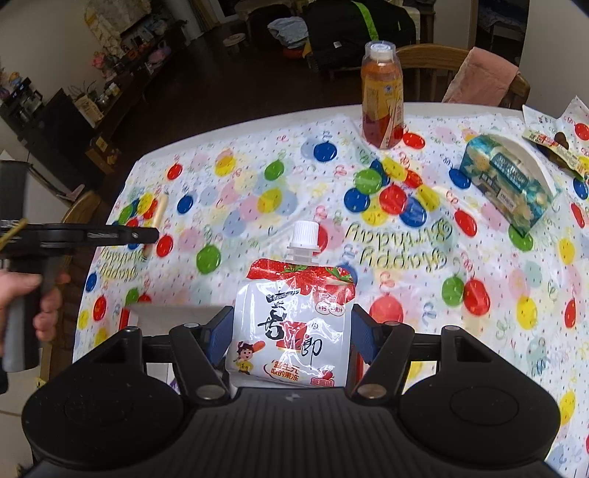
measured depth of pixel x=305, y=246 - 15.4 centimeters
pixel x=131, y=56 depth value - 229.4 centimeters
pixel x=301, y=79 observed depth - 185.2 centimeters
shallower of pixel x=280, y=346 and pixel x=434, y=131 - pixel x=280, y=346
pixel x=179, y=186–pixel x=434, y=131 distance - 51.5 centimeters
